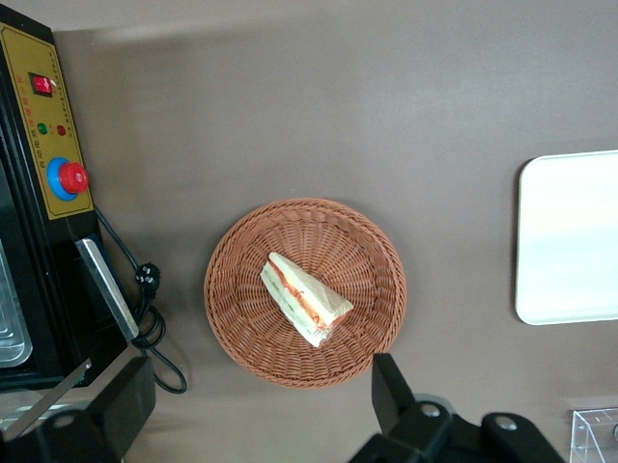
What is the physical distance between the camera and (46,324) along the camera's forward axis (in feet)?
1.521

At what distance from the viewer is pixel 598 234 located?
0.567 meters

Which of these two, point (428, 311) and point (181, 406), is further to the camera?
point (181, 406)

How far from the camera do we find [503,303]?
1.954 ft

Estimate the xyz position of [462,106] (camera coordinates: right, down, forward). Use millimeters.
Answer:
(215, -186, 534)

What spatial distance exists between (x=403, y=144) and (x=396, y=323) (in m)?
0.262

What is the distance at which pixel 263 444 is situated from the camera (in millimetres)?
660

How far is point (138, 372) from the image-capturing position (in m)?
0.131

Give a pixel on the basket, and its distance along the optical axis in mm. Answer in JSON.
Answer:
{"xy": [242, 324], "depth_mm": 589}

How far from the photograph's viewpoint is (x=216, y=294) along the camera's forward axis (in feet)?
1.814

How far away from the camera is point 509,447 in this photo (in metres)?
0.089

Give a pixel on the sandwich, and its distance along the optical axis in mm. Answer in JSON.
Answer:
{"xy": [305, 298], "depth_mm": 496}

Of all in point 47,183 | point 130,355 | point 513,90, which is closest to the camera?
point 47,183

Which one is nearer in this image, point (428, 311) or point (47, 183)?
point (47, 183)

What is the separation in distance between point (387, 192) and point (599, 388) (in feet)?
1.605

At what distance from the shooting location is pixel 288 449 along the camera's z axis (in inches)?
26.03

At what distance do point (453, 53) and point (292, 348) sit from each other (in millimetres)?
500

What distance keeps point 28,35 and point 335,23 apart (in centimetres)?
39.4

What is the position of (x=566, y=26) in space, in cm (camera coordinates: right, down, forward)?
(34.8, -28.7, 51.0)
